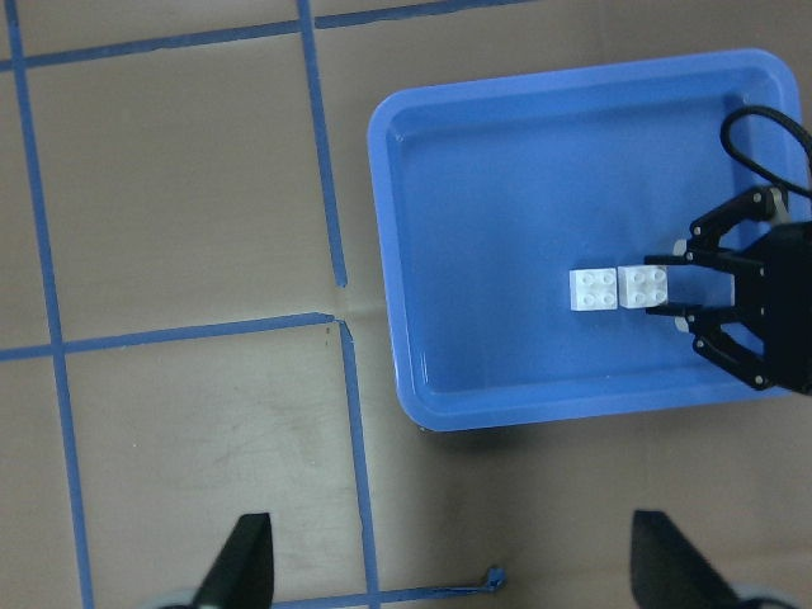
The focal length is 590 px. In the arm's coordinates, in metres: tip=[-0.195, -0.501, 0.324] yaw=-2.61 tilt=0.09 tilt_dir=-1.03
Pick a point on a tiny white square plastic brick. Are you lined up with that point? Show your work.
Tiny white square plastic brick: pixel (593, 286)
Going straight down, the gripper lands at: (425, 368)
Offset right in the image ≈ 0.135 m
Offset up in the image ≈ 0.067 m
Image right, in the arm's axes = (cos(yaw), sin(yaw)) = (cos(-2.61), sin(-2.61)) = (-0.862, -0.507)
Image up, in the arm's axes = (-sin(yaw), cos(yaw)) = (0.507, -0.862)
Move = offset right * image right + offset up * image up = 0.135 * (-0.862, -0.507) + 0.067 * (0.507, -0.862) = (-0.082, -0.126) m
Goal = tip + move = (-0.195, -0.501) + (-0.082, -0.126) = (-0.277, -0.627) m
Distance to move = sqrt((-0.082)^2 + (-0.126)^2) = 0.150 m
Lined up (within 0.02 m)? 0.150 >= 0.02, so no
